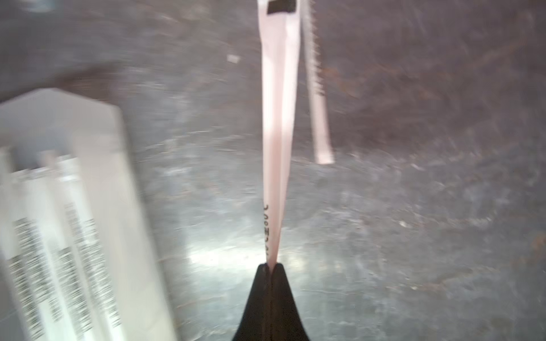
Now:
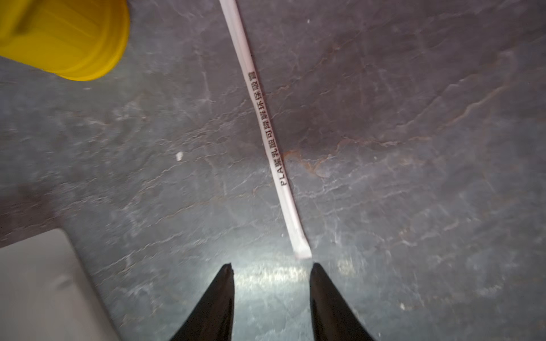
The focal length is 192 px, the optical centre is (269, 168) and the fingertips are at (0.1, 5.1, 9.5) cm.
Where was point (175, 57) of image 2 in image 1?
out of view
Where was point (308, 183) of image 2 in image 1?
[339, 100]
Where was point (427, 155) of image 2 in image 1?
[445, 91]
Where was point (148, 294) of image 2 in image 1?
[182, 177]
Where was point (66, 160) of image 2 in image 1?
[136, 47]
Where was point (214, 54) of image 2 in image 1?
out of view
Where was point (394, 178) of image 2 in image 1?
[414, 107]
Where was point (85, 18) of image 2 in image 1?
out of view
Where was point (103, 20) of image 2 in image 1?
out of view
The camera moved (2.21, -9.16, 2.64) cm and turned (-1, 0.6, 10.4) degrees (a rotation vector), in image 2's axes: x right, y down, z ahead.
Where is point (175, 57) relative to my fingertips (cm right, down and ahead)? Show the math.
Same point in image 1: out of view, so can't triangulate
Depth by eye ~ 16.3 cm
Right of the camera ~ -8.1 cm
Down from the camera ~ -8.8 cm
From the fingertips = (right, down, depth) - fingertips = (-8.1, -8.8, 16.3) - (0.1, 5.1, 9.5) = (-8.2, -13.9, 6.8) cm
Is that point where the fingertips would close? no
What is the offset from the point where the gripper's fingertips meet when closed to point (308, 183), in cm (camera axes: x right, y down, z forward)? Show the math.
Same point in image 1: (339, 100)
Lens distortion: small
Corrected for the turn = (339, 100) rotated by (1, -0.6, -10.4) degrees = (323, 85)
Parallax in y = 85 - 183 = -98 px
Pixels from centre = 85 - 168 = -83 px
Depth = (focal length * move down - pixels from centre * move ahead) / parallax = (192 * (-9.16) - (-83) * 2.64) / (-98) = (-1758.72 - (-219.12)) / (-98) = -1539.6 / (-98) = 15.7 cm
Right of the camera = (x - centre x) * depth / focal length = (308 - 269) * 15.7 / 192 = 3.2 cm
Down from the camera = (y - centre y) * depth / focal length = (183 - 168) * 15.7 / 192 = 1.2 cm
From the fingertips = (right, down, depth) - fingertips = (3.2, 1.2, 15.7) - (0.1, 5.1, 9.5) = (3.1, -3.9, 6.2) cm
Is that point where the fingertips would close? no
